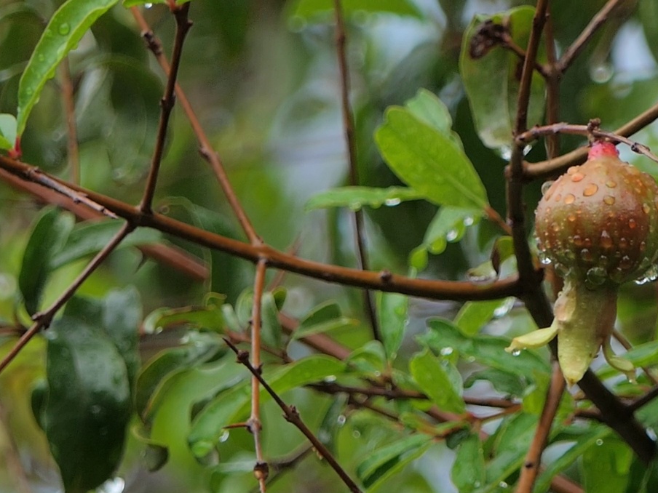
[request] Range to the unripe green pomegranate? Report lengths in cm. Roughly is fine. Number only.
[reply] 33
